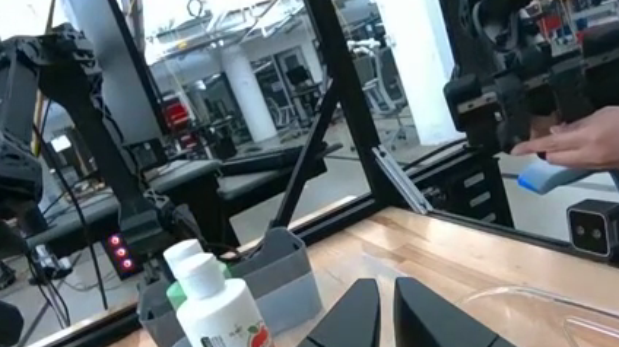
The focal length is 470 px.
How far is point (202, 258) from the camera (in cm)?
30.9
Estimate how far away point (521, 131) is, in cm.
42.6
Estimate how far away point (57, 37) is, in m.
0.575
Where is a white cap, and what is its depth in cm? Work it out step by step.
Pixel: (200, 276)
Edge pixels: (181, 286), (220, 267)
Apparent size = √((220 - 181)² + (286 - 267)²) = 43 px
Actual size ≈ 2.8 cm
Depth = focal length × actual size / apparent size = 470 × 2.8 / 43 = 30.6 cm
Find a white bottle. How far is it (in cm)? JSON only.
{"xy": [227, 331], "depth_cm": 34.4}
